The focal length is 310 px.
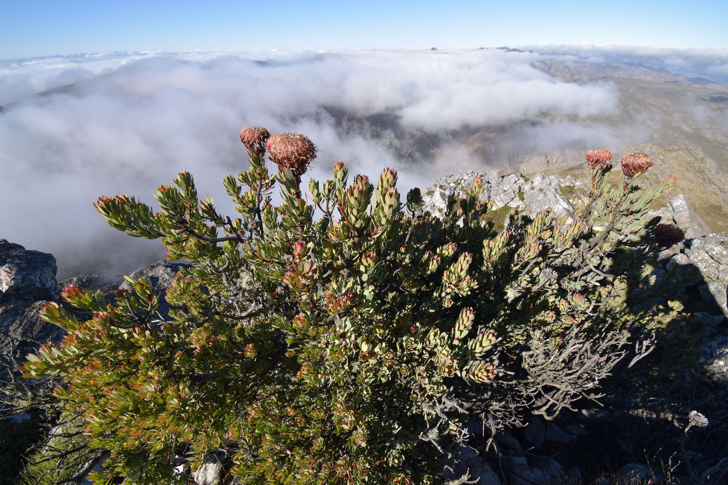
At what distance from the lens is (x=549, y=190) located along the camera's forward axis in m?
42.3

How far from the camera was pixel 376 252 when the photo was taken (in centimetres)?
353

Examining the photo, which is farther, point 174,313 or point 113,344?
point 174,313

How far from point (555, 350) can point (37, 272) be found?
23500mm

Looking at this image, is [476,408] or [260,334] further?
[476,408]

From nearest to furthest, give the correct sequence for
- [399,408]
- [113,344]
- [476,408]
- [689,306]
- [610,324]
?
1. [113,344]
2. [399,408]
3. [476,408]
4. [610,324]
5. [689,306]

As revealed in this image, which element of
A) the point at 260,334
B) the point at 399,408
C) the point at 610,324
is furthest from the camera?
the point at 610,324

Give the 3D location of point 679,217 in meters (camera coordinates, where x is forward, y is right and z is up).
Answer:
(43.10, 44.23, 3.55)

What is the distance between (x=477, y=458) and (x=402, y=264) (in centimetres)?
396

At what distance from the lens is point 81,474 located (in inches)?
168

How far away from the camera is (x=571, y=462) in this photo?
5964mm

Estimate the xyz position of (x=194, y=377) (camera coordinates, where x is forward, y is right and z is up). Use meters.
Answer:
(2.79, -1.56, -1.24)

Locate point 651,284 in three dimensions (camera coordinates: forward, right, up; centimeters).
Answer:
(796, 744, -109)

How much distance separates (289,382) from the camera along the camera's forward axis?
4.02 m

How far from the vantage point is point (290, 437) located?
3.32 meters

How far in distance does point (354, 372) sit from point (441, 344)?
3.70 feet

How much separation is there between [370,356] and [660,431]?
7016 mm

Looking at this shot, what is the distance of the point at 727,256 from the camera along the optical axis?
1504 centimetres

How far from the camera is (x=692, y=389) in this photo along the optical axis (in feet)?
24.0

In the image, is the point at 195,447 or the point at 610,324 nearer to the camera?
the point at 195,447

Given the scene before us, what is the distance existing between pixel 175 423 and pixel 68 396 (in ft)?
5.37

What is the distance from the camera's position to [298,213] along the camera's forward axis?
2724mm

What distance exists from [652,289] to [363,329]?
9.43m
